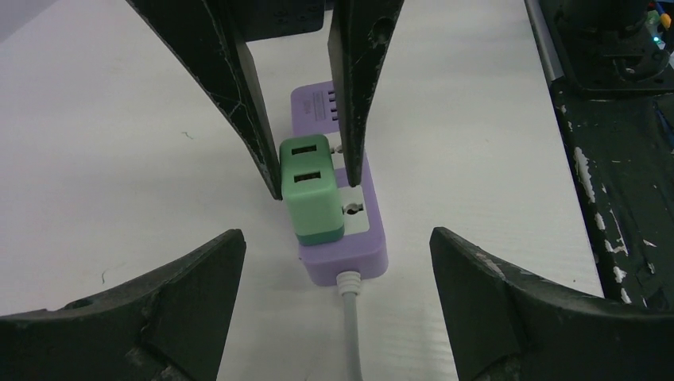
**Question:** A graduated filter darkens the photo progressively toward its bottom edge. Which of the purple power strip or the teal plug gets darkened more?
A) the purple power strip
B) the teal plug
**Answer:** A)

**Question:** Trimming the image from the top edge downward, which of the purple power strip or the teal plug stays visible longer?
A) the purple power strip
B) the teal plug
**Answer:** A)

